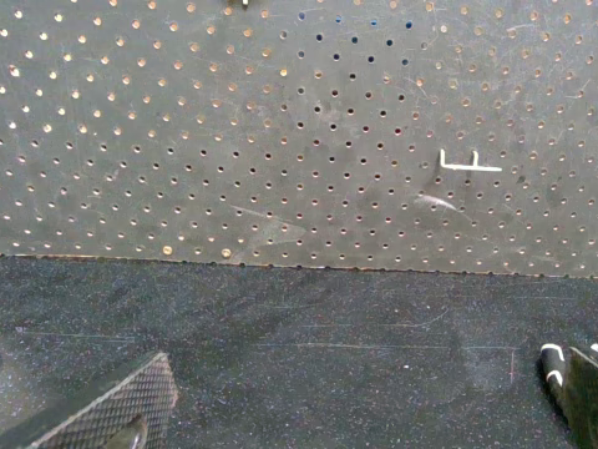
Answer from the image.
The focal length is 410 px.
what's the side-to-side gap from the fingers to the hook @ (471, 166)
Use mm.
right 78
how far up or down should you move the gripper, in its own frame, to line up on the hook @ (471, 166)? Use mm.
down 32
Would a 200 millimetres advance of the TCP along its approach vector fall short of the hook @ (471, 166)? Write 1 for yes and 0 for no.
1
